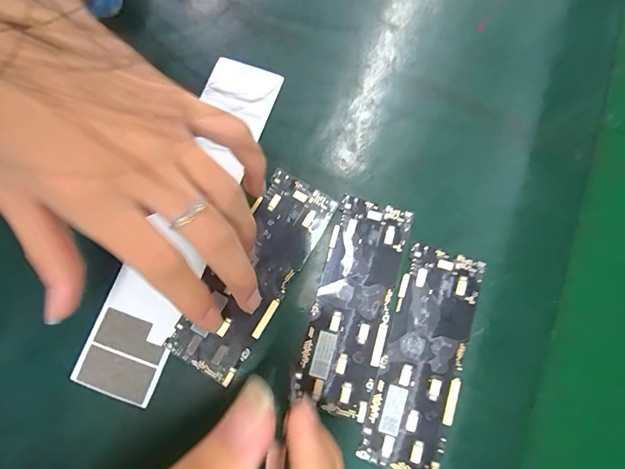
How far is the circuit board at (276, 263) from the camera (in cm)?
22.6
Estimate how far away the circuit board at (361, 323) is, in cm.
22.4
